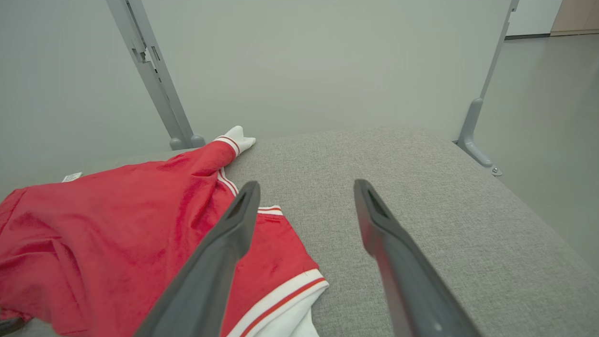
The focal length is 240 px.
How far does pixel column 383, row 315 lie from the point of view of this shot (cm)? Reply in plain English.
Relative to the camera, pixel column 383, row 315 sits at a depth of 18 cm.

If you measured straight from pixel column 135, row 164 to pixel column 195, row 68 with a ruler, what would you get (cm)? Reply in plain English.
Between pixel column 135, row 164 and pixel column 195, row 68, the distance is 37 cm.

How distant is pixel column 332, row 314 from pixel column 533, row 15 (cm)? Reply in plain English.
Pixel column 533, row 15 and pixel column 332, row 314 are 370 cm apart.

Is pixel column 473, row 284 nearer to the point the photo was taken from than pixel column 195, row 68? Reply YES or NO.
YES

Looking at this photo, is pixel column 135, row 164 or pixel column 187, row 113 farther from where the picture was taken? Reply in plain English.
Ranking pixel column 135, row 164 and pixel column 187, row 113 by depth, the farther comes out as pixel column 187, row 113.

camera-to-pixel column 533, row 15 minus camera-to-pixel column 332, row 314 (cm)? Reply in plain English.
Seen from the camera, pixel column 533, row 15 lies further off than pixel column 332, row 314 by about 216 cm.

